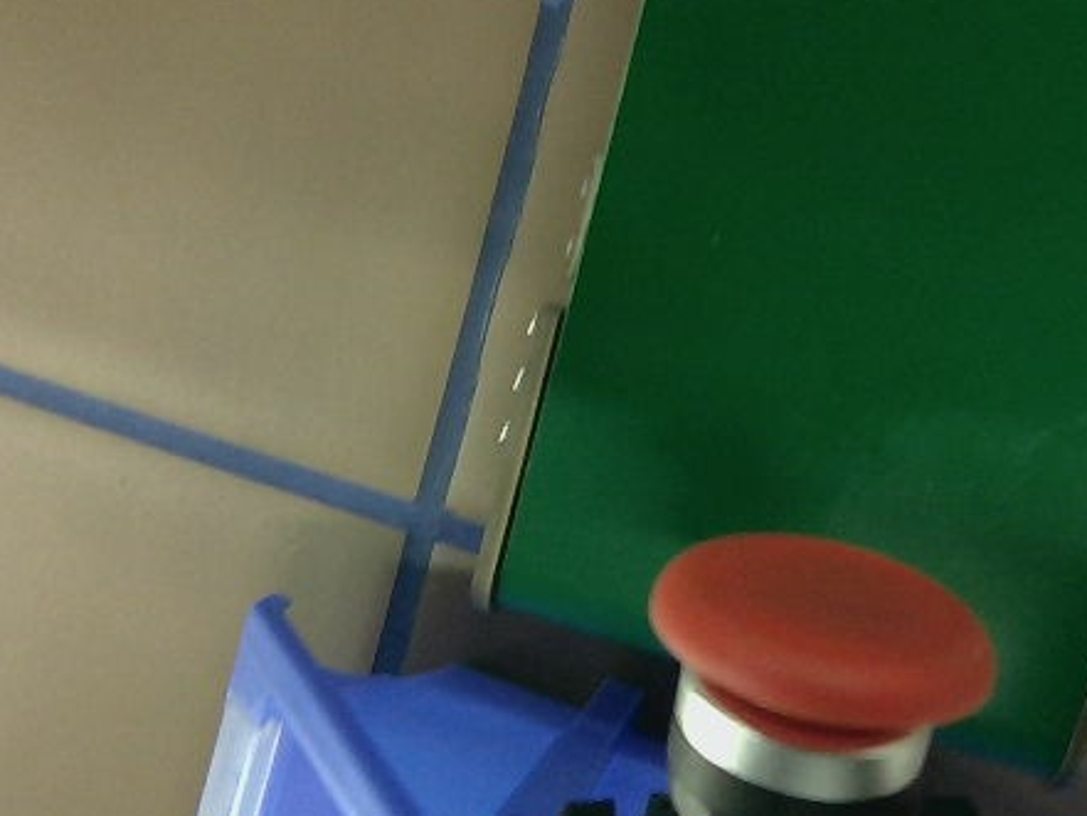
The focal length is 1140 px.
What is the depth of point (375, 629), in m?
0.38
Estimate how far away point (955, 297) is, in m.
0.27
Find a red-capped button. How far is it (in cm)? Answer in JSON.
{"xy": [834, 647], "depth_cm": 13.8}
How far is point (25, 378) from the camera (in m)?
0.39
